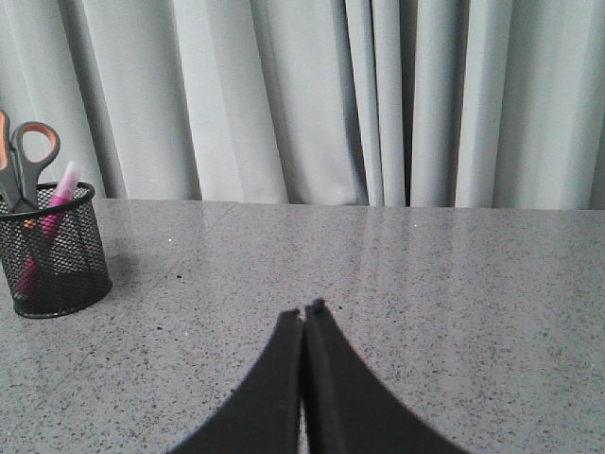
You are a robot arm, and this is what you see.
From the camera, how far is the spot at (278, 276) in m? 0.454 meters
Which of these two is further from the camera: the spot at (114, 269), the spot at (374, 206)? The spot at (374, 206)
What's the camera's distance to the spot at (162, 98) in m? 0.652 meters
